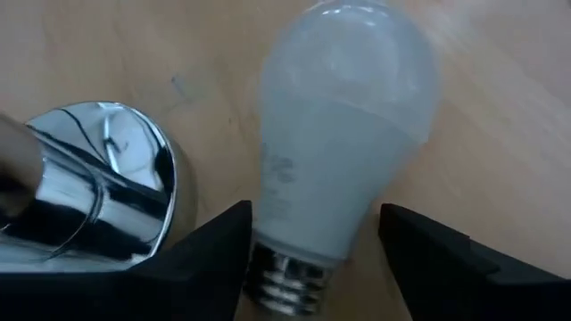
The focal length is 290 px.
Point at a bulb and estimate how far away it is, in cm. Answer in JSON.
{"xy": [350, 90], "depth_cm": 9.3}
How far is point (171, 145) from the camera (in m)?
0.117
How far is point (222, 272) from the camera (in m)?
0.074
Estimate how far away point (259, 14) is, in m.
0.165
